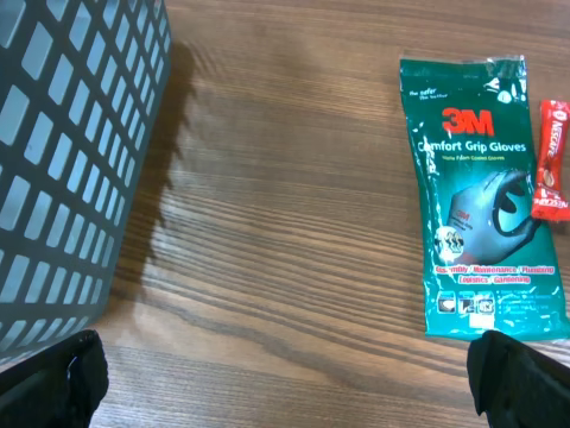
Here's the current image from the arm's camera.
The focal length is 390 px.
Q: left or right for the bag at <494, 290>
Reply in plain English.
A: The answer is right.
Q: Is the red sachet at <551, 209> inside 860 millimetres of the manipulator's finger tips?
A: Yes.
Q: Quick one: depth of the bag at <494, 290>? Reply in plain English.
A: Approximately 348 millimetres.
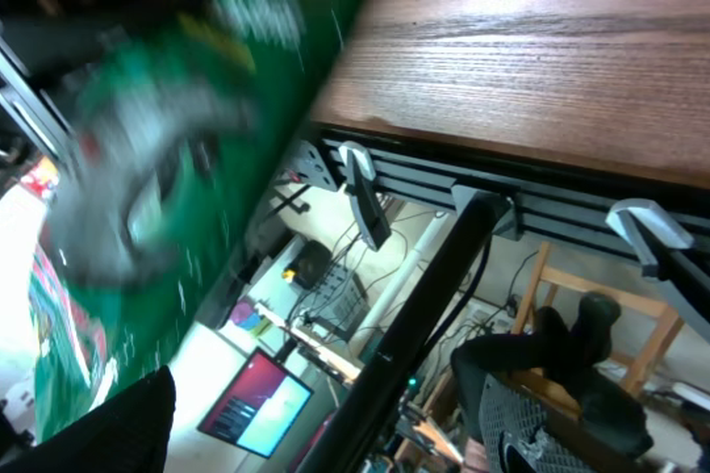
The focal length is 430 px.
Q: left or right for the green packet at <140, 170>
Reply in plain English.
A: The answer is left.
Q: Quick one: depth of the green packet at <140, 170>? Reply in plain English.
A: Approximately 153 millimetres.
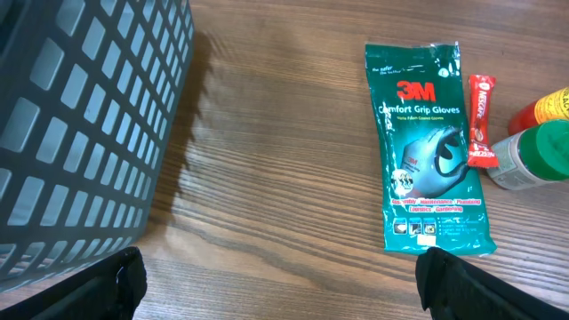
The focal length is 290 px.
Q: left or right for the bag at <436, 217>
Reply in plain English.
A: The answer is right.
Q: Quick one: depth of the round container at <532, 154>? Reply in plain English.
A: Approximately 313 millimetres.
